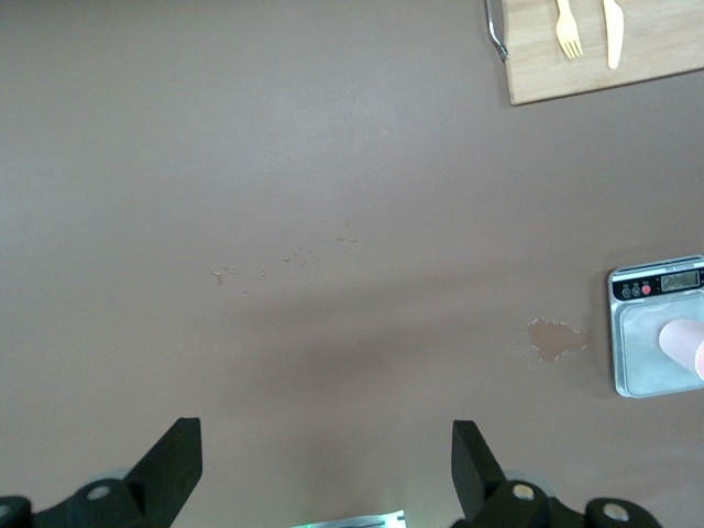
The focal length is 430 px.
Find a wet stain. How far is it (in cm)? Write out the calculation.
Position in the image: (553, 338)
Opposite edges: (530, 340), (590, 340)
Size in the image = 590 - 530 = 60 px
True size ≈ 9.2 cm
Depth = focal length · true size / size in the image = 430 · 9.2 / 60 = 65.9 cm
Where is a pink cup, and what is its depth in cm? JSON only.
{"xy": [680, 340], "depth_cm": 56.5}
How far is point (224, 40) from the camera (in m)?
0.57
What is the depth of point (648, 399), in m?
0.67
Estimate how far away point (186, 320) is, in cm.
63.6
